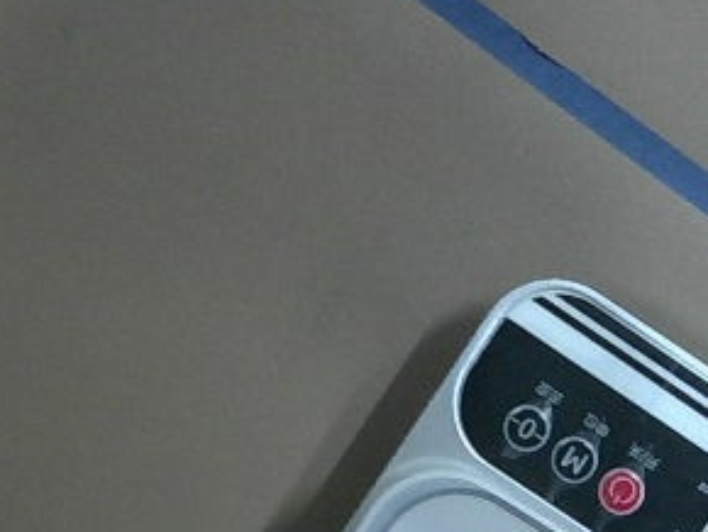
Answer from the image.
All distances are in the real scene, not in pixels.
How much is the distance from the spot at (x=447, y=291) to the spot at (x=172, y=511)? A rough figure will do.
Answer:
Approximately 9 cm.
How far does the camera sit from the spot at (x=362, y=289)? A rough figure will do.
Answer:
Approximately 30 cm.
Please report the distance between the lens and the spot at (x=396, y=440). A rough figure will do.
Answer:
Approximately 30 cm.
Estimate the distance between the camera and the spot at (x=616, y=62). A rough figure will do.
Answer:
Approximately 31 cm.
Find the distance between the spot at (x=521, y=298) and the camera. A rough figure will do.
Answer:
Approximately 28 cm.
